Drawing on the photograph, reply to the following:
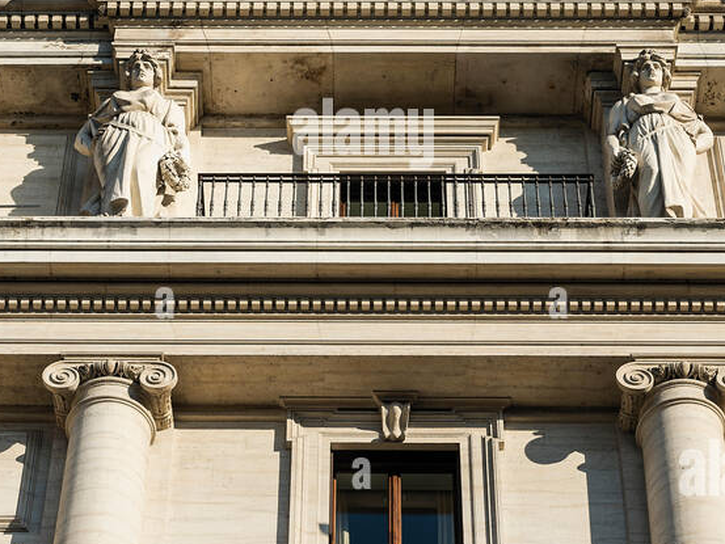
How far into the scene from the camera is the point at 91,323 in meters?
21.9

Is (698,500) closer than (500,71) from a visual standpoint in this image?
Yes

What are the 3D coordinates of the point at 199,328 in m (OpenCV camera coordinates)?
(-1.66, 0.57, 21.82)

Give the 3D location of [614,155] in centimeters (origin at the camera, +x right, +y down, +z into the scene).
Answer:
(280, -130, 2376)

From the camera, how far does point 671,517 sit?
20141 mm

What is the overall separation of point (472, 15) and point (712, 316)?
5.34m

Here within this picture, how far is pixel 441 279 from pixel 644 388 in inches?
93.3

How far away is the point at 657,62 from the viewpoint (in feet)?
80.5

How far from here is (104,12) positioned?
2527 centimetres

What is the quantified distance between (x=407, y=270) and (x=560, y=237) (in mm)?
1615

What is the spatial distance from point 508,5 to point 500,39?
52cm

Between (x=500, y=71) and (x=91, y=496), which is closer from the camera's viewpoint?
(x=91, y=496)

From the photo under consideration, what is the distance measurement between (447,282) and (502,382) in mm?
1172

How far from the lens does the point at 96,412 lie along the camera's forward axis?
2106 cm

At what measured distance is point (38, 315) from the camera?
71.8ft

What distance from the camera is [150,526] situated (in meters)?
20.8

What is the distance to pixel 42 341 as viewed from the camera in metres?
21.6

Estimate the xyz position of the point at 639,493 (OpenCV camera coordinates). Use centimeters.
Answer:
(271, 217, 2104)

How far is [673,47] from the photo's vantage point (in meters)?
24.9

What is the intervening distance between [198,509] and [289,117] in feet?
19.3
